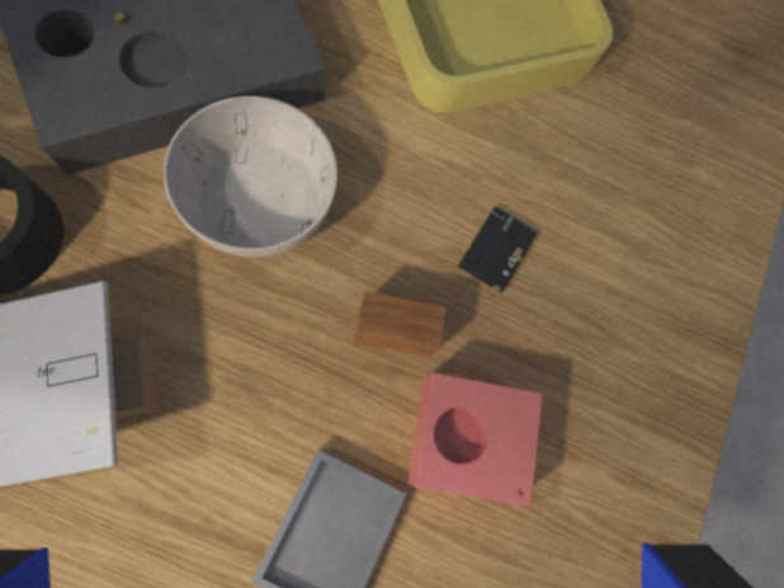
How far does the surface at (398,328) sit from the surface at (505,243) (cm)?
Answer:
13 cm
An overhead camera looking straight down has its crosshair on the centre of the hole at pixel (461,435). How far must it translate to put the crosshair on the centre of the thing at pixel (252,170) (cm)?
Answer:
25 cm
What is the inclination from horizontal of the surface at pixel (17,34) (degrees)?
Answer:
0 deg
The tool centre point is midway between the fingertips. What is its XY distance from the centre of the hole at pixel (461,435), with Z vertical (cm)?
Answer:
10 cm
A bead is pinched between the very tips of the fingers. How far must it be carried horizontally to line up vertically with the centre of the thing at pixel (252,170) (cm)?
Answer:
23 cm
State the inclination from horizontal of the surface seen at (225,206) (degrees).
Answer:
0 deg
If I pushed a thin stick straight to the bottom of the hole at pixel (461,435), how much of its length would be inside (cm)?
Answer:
2 cm
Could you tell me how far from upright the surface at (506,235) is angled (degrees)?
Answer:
90 deg
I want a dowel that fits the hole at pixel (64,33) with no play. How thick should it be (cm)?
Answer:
4 cm
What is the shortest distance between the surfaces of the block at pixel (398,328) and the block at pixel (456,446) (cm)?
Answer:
2 cm
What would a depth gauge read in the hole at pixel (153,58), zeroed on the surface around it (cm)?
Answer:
1 cm
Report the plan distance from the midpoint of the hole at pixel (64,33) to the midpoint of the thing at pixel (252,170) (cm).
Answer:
18 cm
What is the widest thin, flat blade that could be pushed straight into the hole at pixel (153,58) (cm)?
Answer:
5 cm
